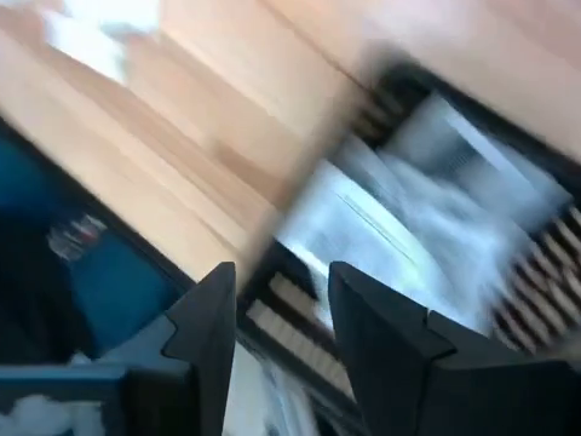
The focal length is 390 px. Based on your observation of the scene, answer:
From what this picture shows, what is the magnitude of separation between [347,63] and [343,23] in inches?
0.66

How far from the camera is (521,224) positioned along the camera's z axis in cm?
16.9

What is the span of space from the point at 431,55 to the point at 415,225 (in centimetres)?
7.1

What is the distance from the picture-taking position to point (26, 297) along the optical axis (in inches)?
23.82

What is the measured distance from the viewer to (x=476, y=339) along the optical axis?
0.069m

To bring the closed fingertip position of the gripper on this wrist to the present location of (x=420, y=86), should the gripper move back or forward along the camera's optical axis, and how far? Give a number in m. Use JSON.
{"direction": "forward", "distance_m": 0.050}

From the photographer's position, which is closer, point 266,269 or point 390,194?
point 390,194

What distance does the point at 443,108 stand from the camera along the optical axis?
0.541ft

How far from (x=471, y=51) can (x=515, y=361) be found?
13.9 cm

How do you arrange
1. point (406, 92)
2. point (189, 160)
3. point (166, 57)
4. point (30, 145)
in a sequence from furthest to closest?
point (30, 145) → point (189, 160) → point (166, 57) → point (406, 92)

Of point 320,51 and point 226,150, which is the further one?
point 226,150

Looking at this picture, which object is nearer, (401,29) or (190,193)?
(401,29)

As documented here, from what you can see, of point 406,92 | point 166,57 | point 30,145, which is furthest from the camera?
point 30,145

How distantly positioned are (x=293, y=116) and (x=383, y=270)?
0.088 metres

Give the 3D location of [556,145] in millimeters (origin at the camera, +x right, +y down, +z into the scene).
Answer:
(105, -29, 167)

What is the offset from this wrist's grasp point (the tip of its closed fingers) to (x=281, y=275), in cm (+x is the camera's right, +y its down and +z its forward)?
(-0.6, 1.4, 11.6)

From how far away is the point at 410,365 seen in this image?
68 millimetres

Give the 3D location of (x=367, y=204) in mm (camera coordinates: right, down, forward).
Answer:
(32, -6, 170)

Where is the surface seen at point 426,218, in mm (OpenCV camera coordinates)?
(54, 0, 164)

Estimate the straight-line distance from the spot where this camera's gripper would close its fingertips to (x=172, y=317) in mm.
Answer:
44

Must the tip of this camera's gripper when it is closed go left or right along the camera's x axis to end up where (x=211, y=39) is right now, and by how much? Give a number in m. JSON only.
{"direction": "left", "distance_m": 0.041}

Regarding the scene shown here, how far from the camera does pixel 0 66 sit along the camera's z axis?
0.267 meters

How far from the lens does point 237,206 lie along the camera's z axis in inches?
9.46

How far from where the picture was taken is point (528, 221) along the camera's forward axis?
0.169 m

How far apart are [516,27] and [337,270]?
4.84 inches

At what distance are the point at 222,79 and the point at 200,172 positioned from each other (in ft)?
0.193

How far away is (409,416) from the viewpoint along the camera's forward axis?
0.069 metres
